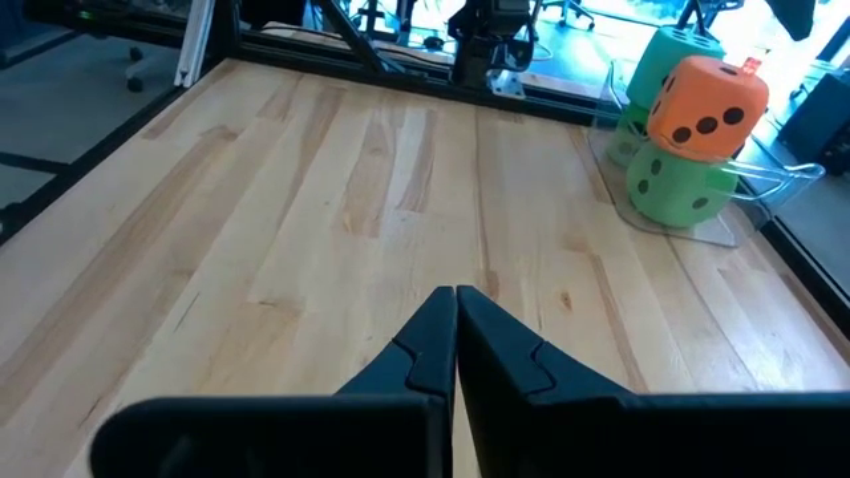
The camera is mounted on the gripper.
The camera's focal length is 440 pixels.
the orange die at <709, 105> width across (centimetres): 8.8
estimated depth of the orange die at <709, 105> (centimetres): 40.8
